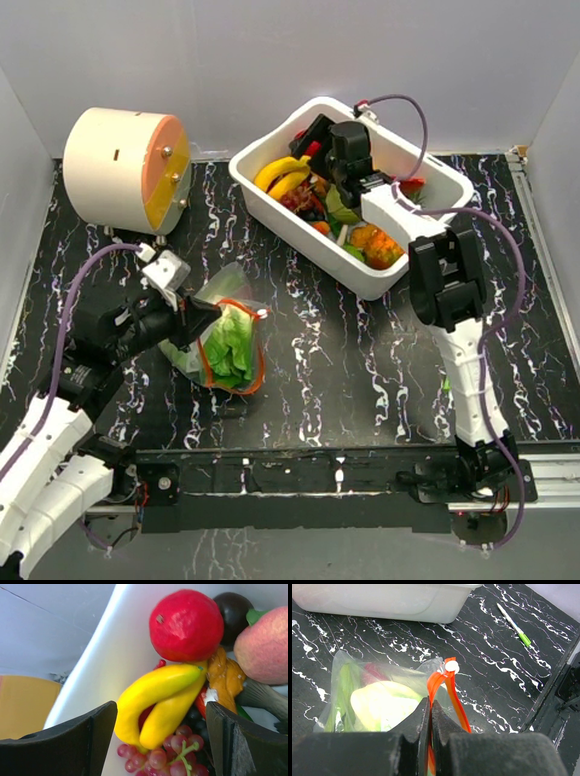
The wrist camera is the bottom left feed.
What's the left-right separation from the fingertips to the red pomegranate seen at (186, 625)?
right 2.2cm
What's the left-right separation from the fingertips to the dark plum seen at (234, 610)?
right 7.7cm
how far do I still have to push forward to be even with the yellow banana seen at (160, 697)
3.1cm
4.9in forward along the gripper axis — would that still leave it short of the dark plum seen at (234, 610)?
no
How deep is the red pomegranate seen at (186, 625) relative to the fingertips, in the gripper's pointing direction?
5.1cm
